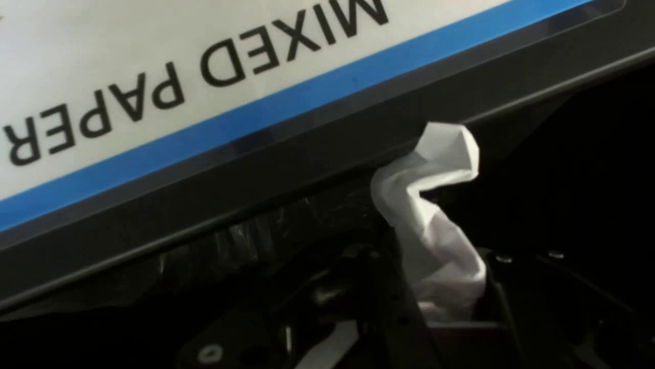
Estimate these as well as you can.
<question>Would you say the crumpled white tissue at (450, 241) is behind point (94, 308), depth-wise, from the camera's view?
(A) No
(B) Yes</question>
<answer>A</answer>
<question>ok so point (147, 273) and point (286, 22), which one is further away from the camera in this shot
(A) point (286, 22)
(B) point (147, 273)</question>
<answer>B</answer>
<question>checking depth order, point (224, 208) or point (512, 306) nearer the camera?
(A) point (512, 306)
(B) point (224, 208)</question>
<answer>A</answer>
